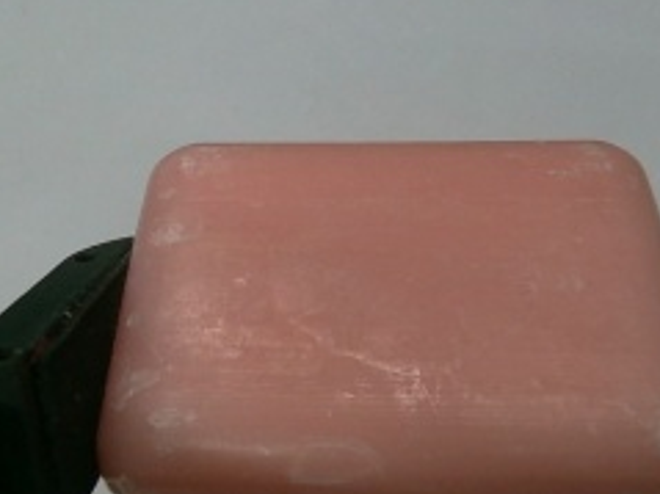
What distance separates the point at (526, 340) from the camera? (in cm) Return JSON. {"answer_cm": 6.8}
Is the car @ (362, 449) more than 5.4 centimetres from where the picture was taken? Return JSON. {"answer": null}
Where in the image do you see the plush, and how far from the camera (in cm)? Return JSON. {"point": null, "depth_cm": null}
